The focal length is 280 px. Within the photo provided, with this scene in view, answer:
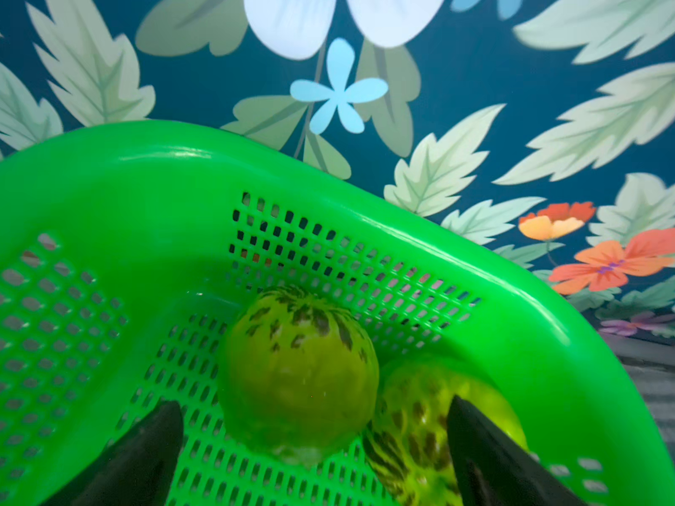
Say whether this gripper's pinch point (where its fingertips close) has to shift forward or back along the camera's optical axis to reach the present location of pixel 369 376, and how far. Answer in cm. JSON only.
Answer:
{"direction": "forward", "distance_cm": 2.8}

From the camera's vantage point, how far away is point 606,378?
5.02 inches

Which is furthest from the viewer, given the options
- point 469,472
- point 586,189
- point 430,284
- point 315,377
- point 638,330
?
point 638,330

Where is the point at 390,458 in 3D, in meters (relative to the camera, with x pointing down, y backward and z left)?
(0.089, -0.131, -0.024)

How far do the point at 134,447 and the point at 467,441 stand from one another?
87mm

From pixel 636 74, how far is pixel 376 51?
107 mm

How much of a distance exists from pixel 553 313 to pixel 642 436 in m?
0.05

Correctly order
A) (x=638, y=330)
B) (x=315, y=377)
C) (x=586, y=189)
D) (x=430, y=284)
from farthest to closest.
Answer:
(x=638, y=330) > (x=586, y=189) > (x=430, y=284) > (x=315, y=377)

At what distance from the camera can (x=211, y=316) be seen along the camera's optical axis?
0.561ft

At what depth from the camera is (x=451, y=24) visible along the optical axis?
0.11 metres

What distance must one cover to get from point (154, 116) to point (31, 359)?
0.11 metres

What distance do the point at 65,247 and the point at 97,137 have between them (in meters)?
0.04

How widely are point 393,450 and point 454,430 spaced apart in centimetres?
4.8

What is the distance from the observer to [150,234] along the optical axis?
0.13 metres

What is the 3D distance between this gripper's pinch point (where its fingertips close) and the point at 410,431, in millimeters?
54

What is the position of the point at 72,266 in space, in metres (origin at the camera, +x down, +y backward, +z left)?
(0.005, -0.112, 0.111)

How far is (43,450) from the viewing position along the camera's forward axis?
11.5 cm

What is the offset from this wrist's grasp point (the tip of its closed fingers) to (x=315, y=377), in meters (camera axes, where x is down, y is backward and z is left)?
(-0.007, -0.013, 0.003)

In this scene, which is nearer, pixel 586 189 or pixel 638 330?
pixel 586 189

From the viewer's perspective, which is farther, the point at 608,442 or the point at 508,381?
the point at 508,381

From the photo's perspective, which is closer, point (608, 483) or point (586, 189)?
point (608, 483)

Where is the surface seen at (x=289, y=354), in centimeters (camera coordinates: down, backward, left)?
(3.7, -10.7, 1.9)

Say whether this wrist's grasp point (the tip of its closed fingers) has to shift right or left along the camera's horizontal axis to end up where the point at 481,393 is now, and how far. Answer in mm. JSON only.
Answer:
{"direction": "right", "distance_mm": 69}

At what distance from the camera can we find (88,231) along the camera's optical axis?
11.2cm

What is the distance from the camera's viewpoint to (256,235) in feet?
0.48

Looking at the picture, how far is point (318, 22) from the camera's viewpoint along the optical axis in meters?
0.11

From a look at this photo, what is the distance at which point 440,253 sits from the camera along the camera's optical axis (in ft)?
0.45
